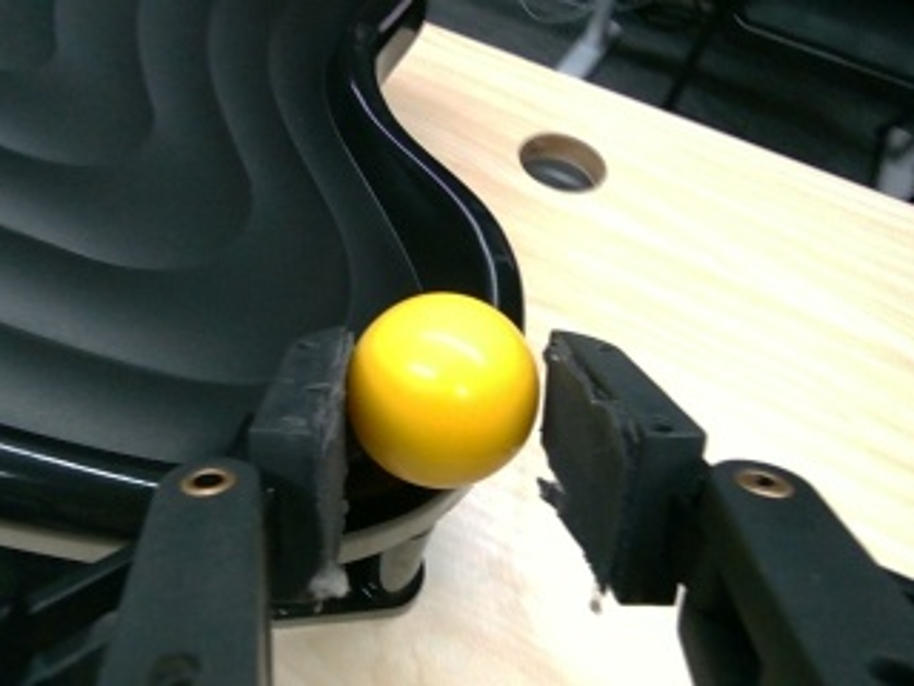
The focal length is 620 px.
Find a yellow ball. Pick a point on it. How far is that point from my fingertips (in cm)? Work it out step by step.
Where the fingertips would meet: pixel (444, 378), depth ≈ 11.2 cm
Yellow ball: pixel (441, 378), depth ≈ 9.3 cm
Forward = object depth - fingertip depth = 9.3 - 11.2 = -1.9 cm
Right of the fingertips ≈ -0.2 cm
Down from the fingertips ≈ -0.1 cm
Distance = sqrt(forward^2 + right^2 + down^2) = sqrt((-1.9)^2 + (-0.2)^2 + (-0.1)^2) = 1.9 cm
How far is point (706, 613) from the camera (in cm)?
7.0
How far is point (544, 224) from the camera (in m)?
0.319
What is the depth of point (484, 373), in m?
0.094
